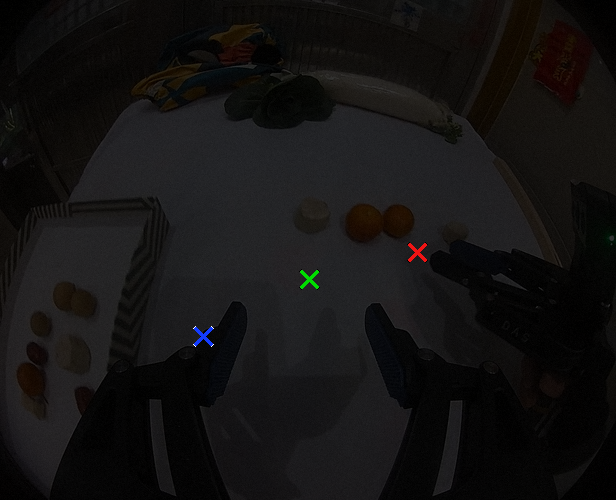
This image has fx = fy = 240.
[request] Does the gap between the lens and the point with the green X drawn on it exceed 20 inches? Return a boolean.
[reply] false
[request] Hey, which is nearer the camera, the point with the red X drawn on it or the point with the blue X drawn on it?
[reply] The point with the blue X drawn on it, it seems.
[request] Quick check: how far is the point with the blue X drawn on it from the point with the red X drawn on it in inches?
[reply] Just about 7.9 inches.
